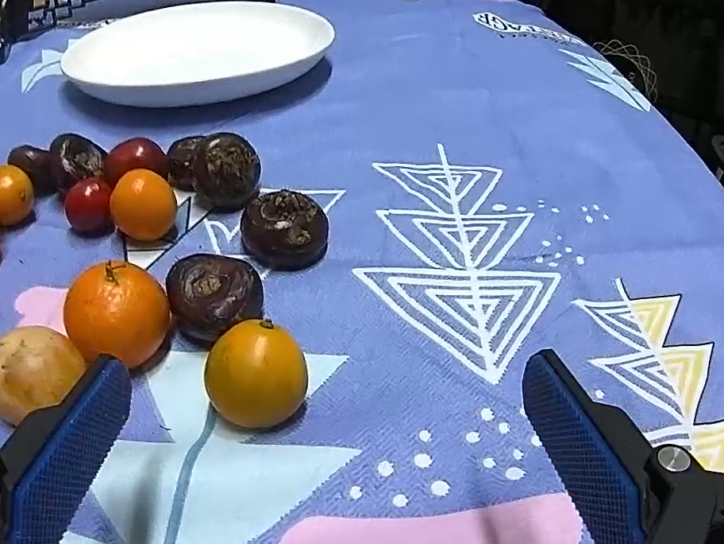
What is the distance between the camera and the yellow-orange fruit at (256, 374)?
15 cm from the camera.
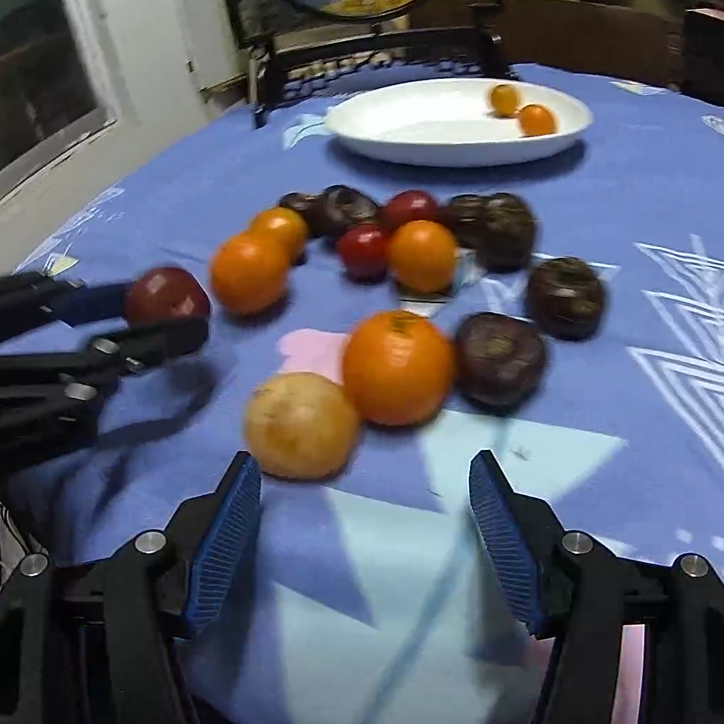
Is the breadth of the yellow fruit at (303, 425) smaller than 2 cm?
nope
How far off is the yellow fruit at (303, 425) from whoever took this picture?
About 14 cm.
